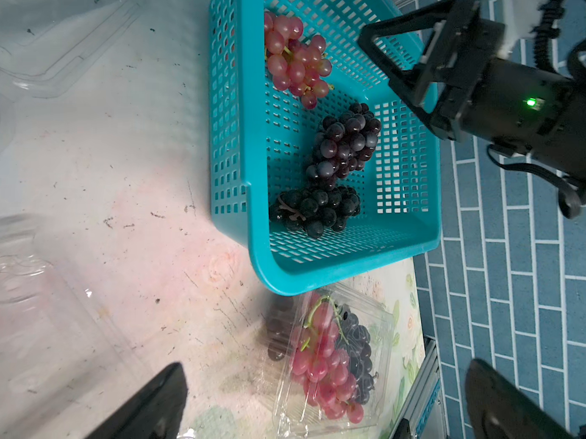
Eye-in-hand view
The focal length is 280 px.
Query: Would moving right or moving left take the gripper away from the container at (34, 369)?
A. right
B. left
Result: A.
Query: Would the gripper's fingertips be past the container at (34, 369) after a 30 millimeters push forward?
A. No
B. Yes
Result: A.
